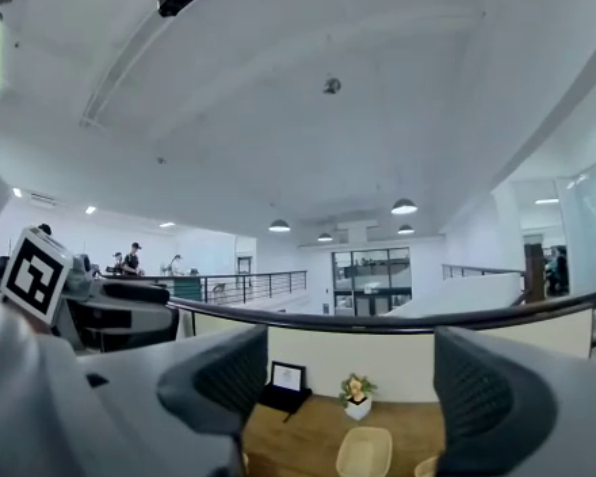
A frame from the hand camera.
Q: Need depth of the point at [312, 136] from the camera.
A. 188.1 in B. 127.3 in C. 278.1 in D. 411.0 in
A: B. 127.3 in
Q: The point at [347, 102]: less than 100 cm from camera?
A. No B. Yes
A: A. No
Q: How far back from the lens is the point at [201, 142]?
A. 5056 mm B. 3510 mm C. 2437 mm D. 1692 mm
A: B. 3510 mm
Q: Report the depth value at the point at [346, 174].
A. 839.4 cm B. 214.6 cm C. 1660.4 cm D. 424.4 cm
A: D. 424.4 cm
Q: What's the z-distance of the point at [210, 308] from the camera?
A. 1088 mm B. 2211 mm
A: A. 1088 mm
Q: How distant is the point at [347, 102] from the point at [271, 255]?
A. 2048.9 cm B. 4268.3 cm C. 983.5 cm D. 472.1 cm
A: D. 472.1 cm
